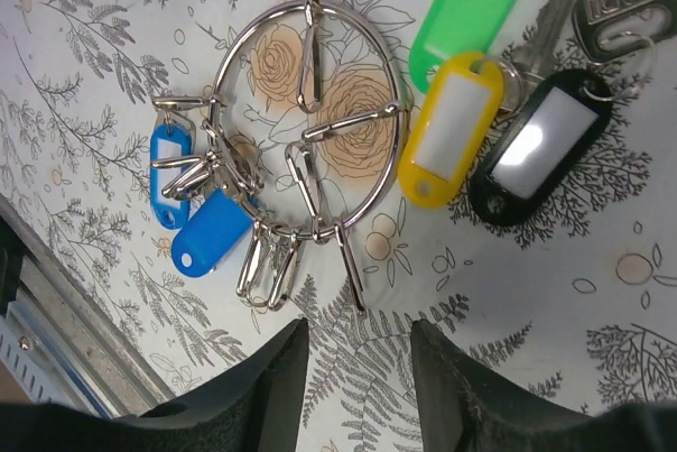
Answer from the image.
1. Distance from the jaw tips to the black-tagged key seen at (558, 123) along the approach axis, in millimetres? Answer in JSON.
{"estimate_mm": 28}
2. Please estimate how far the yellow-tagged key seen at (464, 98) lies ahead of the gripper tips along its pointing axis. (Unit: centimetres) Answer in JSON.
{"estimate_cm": 4.2}
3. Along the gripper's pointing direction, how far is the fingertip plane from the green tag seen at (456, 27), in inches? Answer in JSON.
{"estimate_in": 2.3}
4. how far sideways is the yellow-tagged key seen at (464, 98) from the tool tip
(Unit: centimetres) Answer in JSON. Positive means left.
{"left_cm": -3.1}
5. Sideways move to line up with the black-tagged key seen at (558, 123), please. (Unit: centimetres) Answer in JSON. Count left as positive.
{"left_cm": -5.5}
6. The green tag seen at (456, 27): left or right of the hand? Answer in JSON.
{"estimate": "right"}
